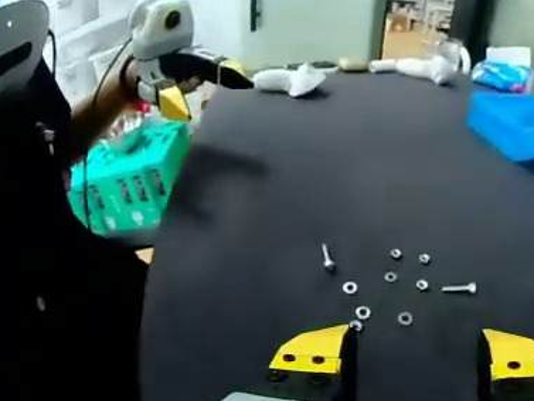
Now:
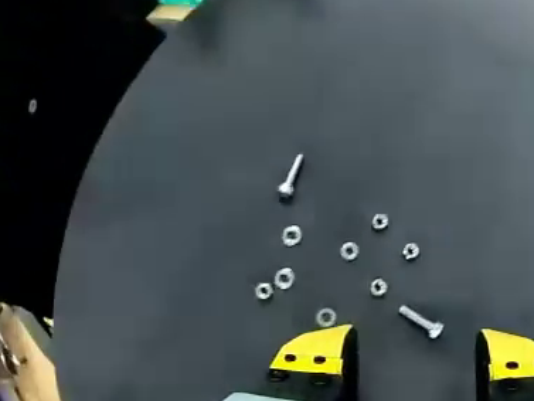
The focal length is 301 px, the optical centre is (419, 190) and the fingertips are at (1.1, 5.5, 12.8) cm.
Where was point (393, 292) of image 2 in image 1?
[432, 283]
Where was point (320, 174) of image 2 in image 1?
[346, 245]
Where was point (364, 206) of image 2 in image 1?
[383, 248]
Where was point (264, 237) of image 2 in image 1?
[332, 298]
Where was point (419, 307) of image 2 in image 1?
[454, 283]
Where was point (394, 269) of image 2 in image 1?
[423, 271]
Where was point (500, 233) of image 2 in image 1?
[468, 225]
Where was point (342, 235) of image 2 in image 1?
[381, 270]
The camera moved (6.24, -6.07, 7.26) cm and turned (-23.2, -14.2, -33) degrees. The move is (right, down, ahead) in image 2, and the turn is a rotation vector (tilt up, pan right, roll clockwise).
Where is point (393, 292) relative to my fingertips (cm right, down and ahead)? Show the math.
Match in image 1: (432, 283)
Lens distortion: small
With the camera's turn undone = (432, 283) rotated by (23.2, 14.2, 33) degrees = (485, 178)
Parallax in y = 178 − 292 = -114 px
Pixels from centre = 178 − 190 = -12 px
Depth = (focal length × move down − pixels from centre × move ahead) ÷ parallax = (301 × (-6.07) − (-12) × 7.26) ÷ (-114) = (-1827.07 − (-87.12)) ÷ (-114) = -1739.95 ÷ (-114) = 15.3 cm
Right of the camera ≈ -1.4 cm
Down from the camera ≈ 5.4 cm
From the fingertips = (right, down, depth) − fingertips = (-1.4, 5.4, 15.3) − (1.1, 5.5, 12.8) = (-2.5, -0.1, 2.5) cm
Between the fingers? no
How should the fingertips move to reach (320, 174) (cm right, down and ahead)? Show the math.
Match in image 1: (346, 245)
Lens distortion: small
With the camera's turn undone = (346, 245) rotated by (23.2, 14.2, 33) degrees = (435, 100)
Parallax in x = 435 − 320 = 115 px
Pixels from centre = 435 − 419 = 16 px
Depth = (focal length × move right − pixels from centre × move ahead) ÷ parallax = (301 × 6.24 − 16 × 7.26) ÷ 115 = (1878.24 − 116.16) ÷ 115 = 1762.08 ÷ 115 = 15.3 cm
Right of the camera ≈ -5.2 cm
Down from the camera ≈ -0.8 cm
From the fingertips = (right, down, depth) − fingertips = (-5.2, -0.8, 15.3) − (1.1, 5.5, 12.8) = (-6.3, -6.3, 2.5) cm
Between the fingers? no
